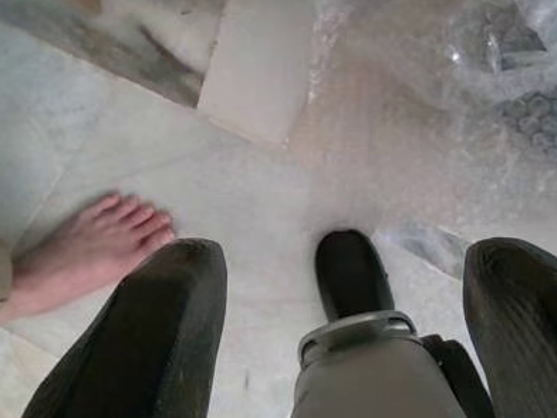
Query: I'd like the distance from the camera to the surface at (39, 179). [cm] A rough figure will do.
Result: 67 cm
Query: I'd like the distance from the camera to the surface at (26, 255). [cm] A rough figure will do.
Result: 64 cm
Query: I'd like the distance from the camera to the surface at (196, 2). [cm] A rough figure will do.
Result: 63 cm
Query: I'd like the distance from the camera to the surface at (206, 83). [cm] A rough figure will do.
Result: 64 cm
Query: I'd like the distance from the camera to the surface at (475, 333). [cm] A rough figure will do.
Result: 10 cm
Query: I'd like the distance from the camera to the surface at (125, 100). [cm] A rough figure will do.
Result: 65 cm
